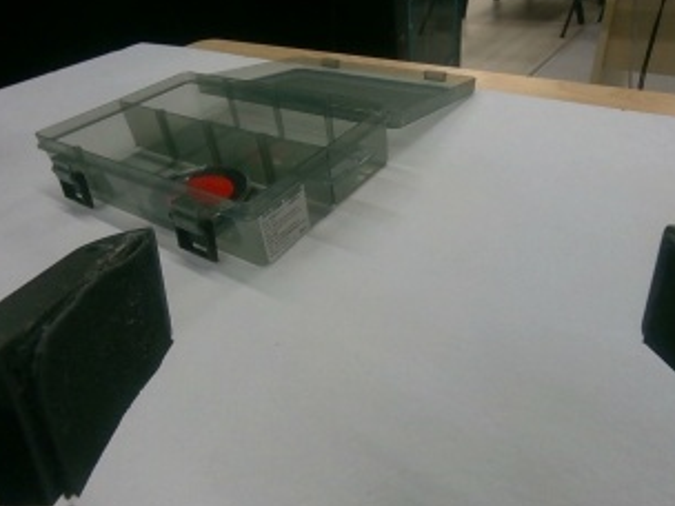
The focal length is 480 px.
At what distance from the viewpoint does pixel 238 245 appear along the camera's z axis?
0.837 feet

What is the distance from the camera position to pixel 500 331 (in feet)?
0.643

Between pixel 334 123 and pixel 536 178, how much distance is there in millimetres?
141

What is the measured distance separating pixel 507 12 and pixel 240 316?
148.68 inches

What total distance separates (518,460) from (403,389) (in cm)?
4.8

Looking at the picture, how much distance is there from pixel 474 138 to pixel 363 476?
0.259 metres

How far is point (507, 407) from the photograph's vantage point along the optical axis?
16.7cm

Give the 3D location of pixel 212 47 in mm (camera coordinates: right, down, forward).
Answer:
(-176, -290, 693)

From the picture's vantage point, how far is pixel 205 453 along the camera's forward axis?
0.175m

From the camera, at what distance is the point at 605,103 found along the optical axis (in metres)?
0.399

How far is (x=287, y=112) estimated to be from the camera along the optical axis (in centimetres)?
36.0

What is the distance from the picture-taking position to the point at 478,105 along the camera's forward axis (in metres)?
0.389

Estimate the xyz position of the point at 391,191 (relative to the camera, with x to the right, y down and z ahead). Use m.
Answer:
(0.034, -0.038, 0.300)

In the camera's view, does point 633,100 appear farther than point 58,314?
Yes

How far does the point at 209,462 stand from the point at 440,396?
0.280 feet

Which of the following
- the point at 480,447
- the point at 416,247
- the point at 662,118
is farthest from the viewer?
the point at 662,118

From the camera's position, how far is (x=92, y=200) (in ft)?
1.054

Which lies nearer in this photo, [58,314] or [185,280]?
[58,314]

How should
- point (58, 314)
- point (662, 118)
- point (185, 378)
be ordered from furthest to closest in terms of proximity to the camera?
point (662, 118)
point (185, 378)
point (58, 314)

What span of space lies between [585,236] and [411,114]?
0.545ft

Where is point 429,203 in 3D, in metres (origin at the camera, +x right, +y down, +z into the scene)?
(0.055, -0.030, 0.285)

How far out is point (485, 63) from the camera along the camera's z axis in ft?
8.235

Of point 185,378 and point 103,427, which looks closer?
point 103,427
